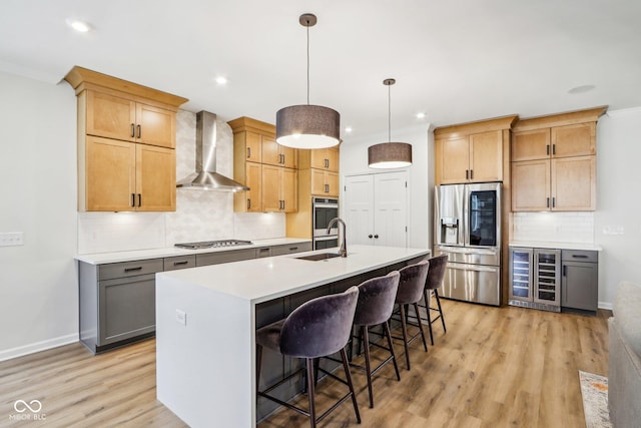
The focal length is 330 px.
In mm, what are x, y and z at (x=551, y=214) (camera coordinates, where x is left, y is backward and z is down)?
(-3331, -4703, 0)

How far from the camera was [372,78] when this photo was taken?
3279 millimetres

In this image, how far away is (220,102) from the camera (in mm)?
3980

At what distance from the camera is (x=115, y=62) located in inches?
114

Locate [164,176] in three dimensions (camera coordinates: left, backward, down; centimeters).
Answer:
(180, -377, -43)

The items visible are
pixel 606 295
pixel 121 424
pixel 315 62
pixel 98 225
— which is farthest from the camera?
pixel 606 295

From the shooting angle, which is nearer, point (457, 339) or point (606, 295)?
point (457, 339)

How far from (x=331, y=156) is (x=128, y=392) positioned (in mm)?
4442

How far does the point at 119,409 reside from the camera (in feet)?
7.04

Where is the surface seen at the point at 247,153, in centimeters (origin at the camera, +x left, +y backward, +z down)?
(105, -473, -87)

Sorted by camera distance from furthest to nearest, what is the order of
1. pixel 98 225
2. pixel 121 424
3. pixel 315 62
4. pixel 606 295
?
pixel 606 295 > pixel 98 225 > pixel 315 62 > pixel 121 424

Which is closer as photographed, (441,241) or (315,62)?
(315,62)

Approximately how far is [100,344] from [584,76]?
5.26 meters

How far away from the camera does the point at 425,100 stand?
154 inches

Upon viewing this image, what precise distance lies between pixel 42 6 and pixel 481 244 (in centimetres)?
502

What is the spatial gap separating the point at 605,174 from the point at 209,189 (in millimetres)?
5309

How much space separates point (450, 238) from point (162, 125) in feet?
13.4

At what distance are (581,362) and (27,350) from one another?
498 centimetres

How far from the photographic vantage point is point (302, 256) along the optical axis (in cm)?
317

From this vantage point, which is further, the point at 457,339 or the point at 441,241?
the point at 441,241

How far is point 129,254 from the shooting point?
343cm

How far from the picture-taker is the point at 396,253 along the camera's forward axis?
335cm

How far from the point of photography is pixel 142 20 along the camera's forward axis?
2277 millimetres
